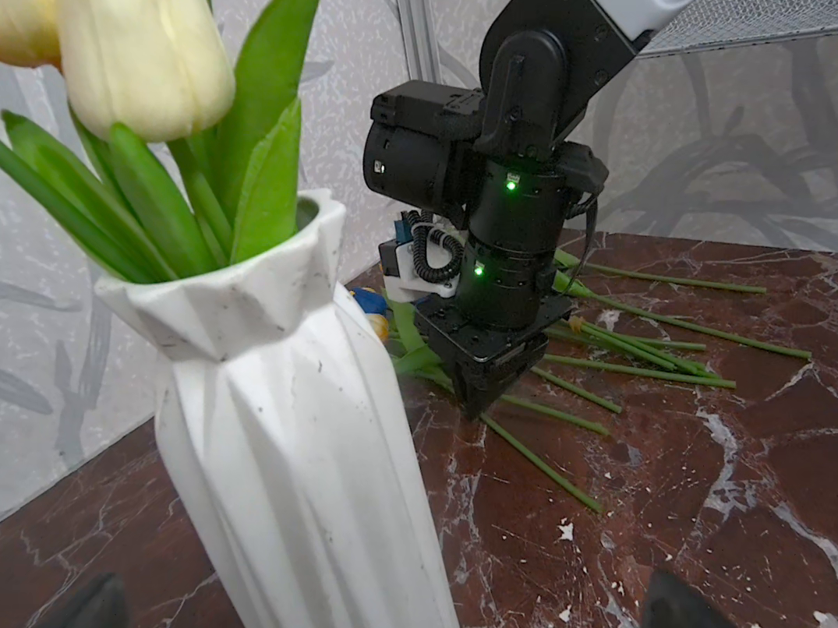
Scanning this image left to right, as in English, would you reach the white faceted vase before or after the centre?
Before
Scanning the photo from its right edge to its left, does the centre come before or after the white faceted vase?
Before
